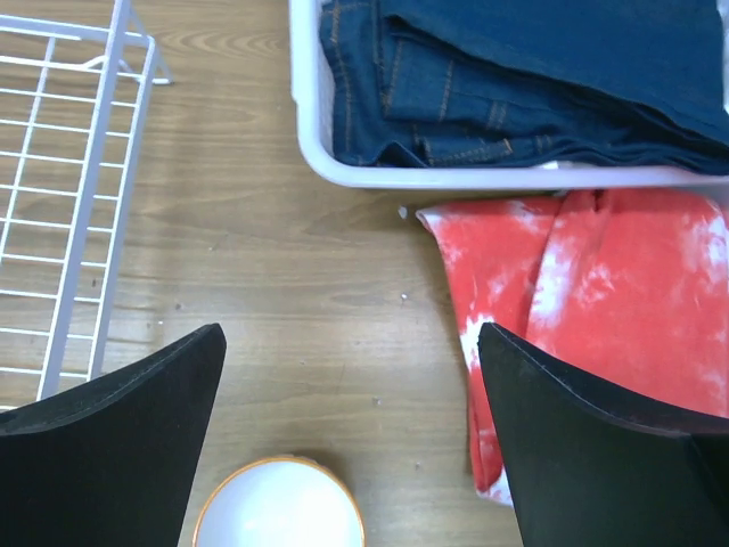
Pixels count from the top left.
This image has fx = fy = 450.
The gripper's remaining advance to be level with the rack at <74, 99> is 295 millimeters.
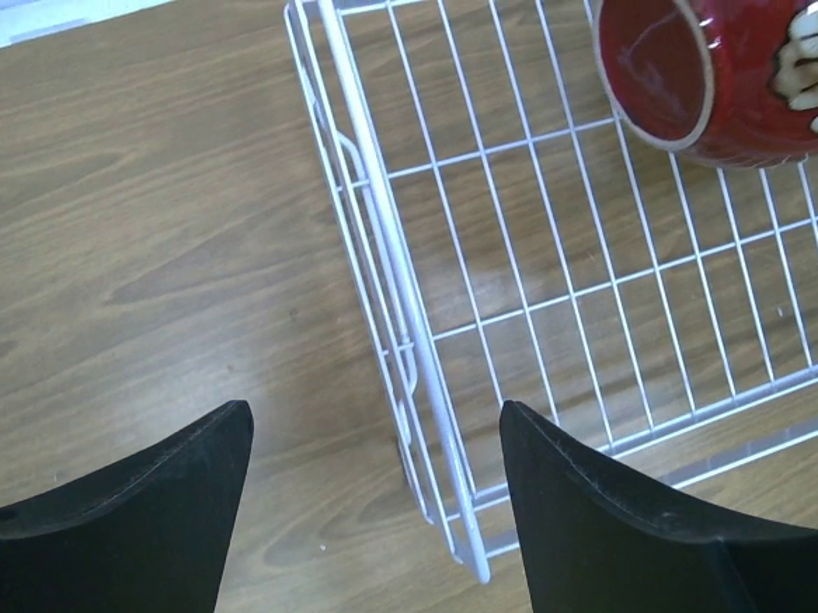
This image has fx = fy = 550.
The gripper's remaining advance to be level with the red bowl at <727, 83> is 71 millimeters.
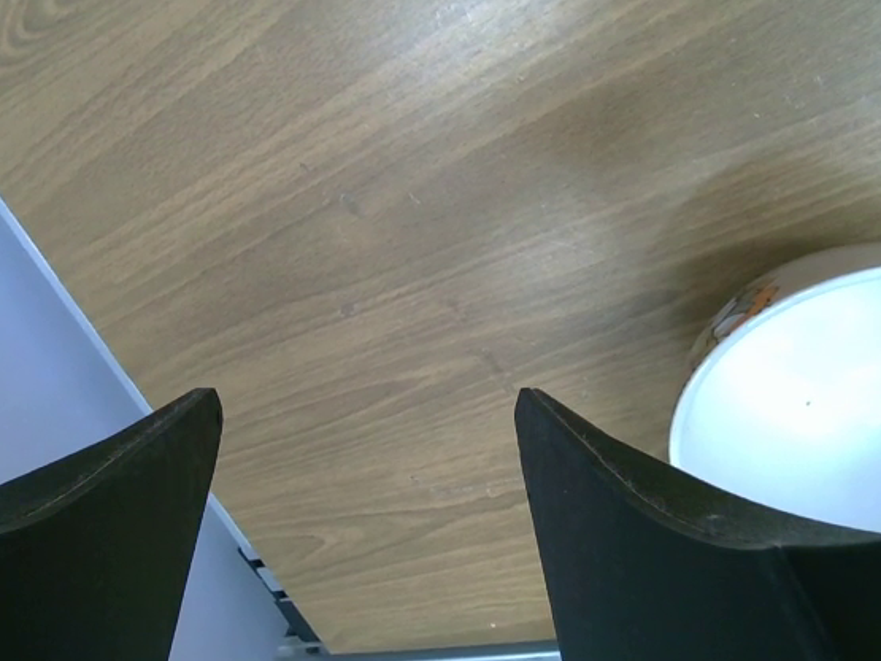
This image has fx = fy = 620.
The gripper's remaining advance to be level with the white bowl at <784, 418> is 39 millimeters.
